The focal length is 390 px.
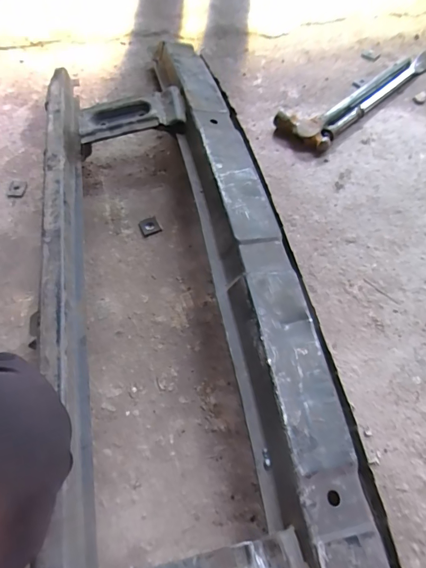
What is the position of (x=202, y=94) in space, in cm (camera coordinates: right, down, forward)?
(-1.8, -33.9, 68.9)

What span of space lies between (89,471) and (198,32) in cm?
101.6

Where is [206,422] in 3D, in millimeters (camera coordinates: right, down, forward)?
(-8, 184, 512)

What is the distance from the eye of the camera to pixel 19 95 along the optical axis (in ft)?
2.886

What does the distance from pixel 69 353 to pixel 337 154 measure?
23.79 inches

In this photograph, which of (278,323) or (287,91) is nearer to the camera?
(278,323)

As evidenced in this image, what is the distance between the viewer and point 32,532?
0.948 ft

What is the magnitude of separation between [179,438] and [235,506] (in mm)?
106

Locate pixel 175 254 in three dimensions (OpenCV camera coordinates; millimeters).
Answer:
(-63, -50, 656)

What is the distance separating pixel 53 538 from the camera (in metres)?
0.373

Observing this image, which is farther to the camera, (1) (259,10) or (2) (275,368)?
(1) (259,10)

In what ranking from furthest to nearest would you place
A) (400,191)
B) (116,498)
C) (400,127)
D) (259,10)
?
1. (259,10)
2. (400,127)
3. (400,191)
4. (116,498)

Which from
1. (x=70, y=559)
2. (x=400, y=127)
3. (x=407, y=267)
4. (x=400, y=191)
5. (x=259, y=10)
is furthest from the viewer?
(x=259, y=10)

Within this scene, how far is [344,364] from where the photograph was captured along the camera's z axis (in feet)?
1.777

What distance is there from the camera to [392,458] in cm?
48.2

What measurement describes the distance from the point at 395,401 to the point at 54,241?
0.524 meters

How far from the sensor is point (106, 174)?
747mm

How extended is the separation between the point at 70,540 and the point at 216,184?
1.499ft

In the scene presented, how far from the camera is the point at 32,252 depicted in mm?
662

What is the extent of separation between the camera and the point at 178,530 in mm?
455

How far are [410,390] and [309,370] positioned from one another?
18.9 cm

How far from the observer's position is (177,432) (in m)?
0.512

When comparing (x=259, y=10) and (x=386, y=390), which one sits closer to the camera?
(x=386, y=390)
